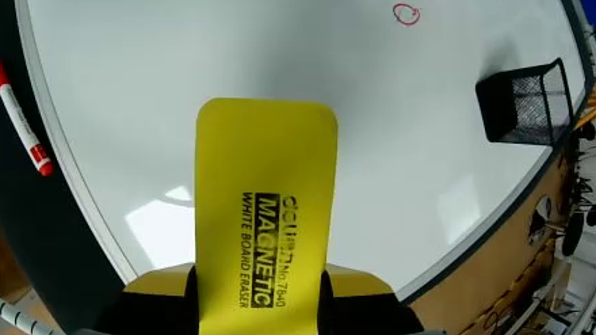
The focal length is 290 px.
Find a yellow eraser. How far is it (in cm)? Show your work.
Position in the image: (266, 152)
Opposite edges: (195, 228), (326, 234)
Span in the image = √((326 - 195)² + (234 - 228)²) = 131 px
Physical span ≈ 4.6 cm
Distance from the camera = focal length × physical span / span in the image = 290 × 4.6 / 131 = 10.2 cm
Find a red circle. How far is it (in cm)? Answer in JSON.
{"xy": [401, 6], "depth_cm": 23.6}
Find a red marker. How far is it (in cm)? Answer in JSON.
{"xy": [30, 141], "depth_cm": 20.4}
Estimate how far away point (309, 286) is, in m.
0.095
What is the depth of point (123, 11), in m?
0.213
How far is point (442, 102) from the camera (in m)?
0.245
